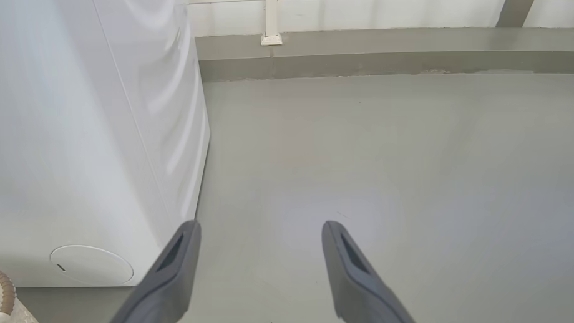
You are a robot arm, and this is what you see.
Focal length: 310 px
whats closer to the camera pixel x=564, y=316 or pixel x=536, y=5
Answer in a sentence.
That's pixel x=564, y=316.
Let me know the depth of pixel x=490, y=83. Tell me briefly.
Around 1007 mm.
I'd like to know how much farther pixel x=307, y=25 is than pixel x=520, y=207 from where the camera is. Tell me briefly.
Around 563 mm, I think.
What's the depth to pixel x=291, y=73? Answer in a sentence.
It's about 1049 mm away.
